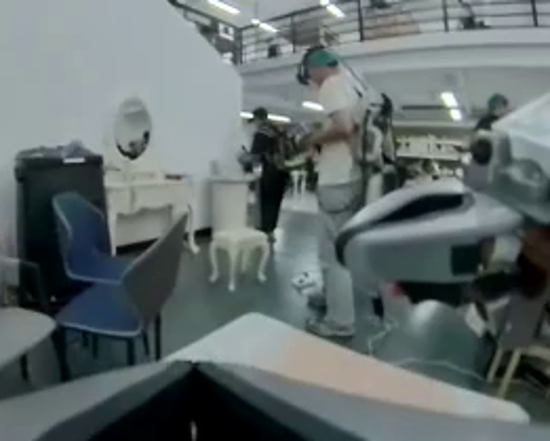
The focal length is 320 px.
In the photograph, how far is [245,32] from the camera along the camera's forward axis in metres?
7.28

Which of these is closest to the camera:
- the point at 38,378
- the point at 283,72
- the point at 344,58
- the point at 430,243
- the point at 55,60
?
the point at 430,243

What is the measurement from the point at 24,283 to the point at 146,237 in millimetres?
2085

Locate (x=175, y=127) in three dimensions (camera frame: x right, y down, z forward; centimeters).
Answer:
(-111.9, -109.2, 345.5)

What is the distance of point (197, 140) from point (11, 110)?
226.4 centimetres

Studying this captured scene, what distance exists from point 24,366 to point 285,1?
9.80 m

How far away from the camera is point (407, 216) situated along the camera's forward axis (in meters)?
0.23

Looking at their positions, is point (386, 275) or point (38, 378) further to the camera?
point (38, 378)

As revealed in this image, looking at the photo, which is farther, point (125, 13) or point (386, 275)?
point (125, 13)

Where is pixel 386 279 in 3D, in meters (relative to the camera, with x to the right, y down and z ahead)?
(0.068, 0.035, 0.195)

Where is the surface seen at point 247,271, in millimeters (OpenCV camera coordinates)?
(-257, 496, 3100)

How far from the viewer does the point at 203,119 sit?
3.88 meters

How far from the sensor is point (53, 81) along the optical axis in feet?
6.81

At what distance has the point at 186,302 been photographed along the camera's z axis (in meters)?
2.36

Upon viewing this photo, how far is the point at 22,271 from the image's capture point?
0.98 metres

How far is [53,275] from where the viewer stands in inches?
65.57

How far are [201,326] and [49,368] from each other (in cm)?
103.4

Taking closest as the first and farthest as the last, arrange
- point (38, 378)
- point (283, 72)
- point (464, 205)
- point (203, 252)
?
1. point (464, 205)
2. point (38, 378)
3. point (203, 252)
4. point (283, 72)

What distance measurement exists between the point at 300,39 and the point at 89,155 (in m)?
5.98

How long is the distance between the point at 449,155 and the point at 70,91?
5691 mm

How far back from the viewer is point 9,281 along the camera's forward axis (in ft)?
3.20

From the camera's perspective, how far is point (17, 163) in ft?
5.09

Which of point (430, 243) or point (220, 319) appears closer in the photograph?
point (430, 243)
